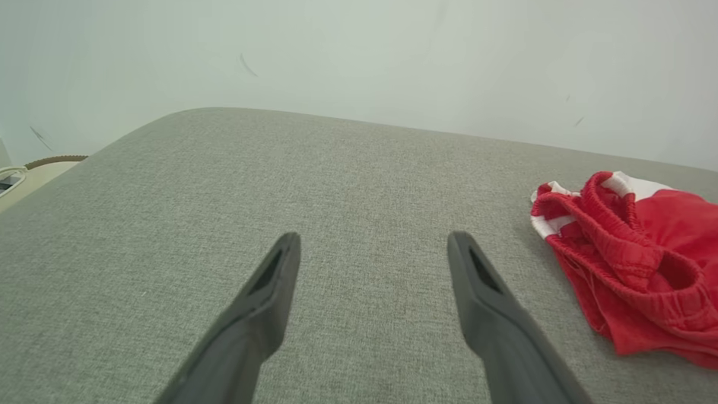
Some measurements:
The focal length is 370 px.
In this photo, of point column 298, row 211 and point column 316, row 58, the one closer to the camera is point column 298, row 211.
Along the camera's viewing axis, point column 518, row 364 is 7 centimeters out.
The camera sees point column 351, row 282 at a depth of 22 centimeters.
